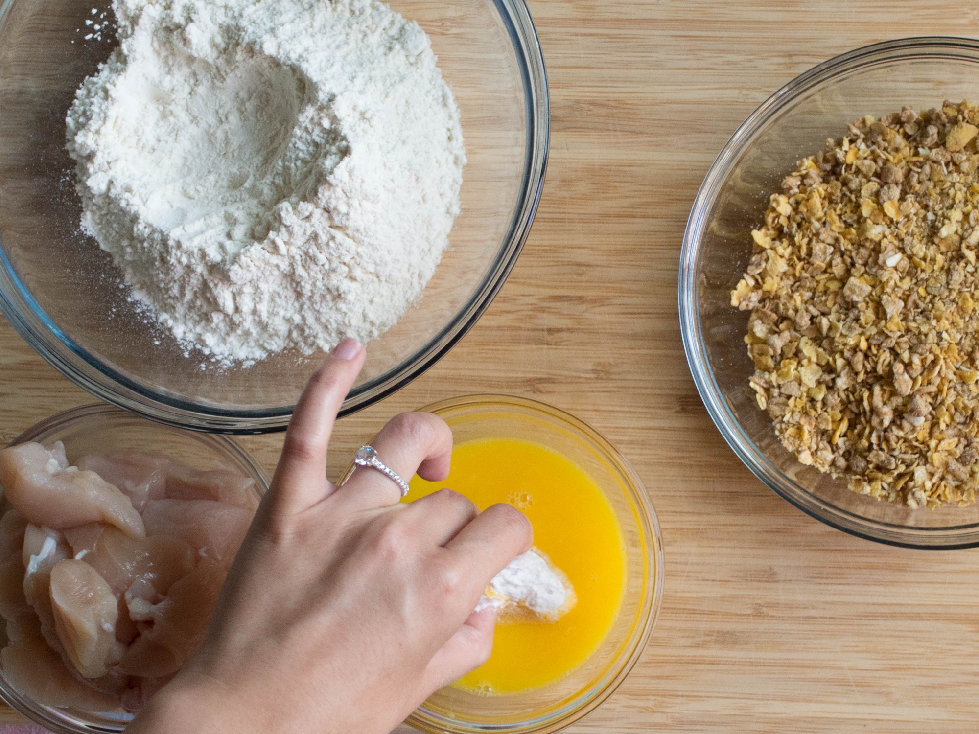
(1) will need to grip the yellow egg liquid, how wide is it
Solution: approx. 8.7 cm
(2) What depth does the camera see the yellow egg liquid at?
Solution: approx. 39.3 cm
